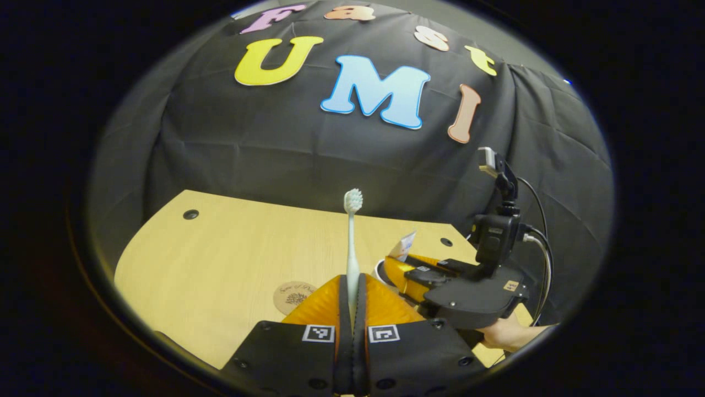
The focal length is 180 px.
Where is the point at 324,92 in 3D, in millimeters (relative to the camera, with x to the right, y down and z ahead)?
(-113, -510, 570)

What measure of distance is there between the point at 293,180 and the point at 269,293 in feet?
1.755

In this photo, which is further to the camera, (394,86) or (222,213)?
(394,86)

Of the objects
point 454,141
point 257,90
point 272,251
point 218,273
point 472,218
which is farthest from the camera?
point 472,218

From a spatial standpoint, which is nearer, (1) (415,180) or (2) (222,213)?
(2) (222,213)

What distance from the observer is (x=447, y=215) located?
95.3 centimetres

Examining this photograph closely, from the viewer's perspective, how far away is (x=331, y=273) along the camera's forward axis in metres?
0.403

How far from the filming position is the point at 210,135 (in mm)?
537

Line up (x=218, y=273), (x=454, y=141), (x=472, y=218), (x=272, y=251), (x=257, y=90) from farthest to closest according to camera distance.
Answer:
(x=472, y=218) → (x=454, y=141) → (x=257, y=90) → (x=272, y=251) → (x=218, y=273)

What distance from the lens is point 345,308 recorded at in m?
0.081

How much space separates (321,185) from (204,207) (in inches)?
19.72

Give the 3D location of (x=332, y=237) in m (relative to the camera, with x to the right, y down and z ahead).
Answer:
(-0.061, 0.117, 0.541)

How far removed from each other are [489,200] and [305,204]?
1195mm

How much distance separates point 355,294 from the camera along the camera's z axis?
0.106 meters

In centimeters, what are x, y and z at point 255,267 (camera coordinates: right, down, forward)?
(-23.3, 17.1, 35.2)

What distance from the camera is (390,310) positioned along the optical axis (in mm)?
76

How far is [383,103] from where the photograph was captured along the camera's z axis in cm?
62.7

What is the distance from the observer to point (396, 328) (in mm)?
54

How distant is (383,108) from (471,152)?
561mm

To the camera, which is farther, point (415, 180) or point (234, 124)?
point (415, 180)

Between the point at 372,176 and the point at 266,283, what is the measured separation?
625 mm

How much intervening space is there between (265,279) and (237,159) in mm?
587

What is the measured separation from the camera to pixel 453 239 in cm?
70.8
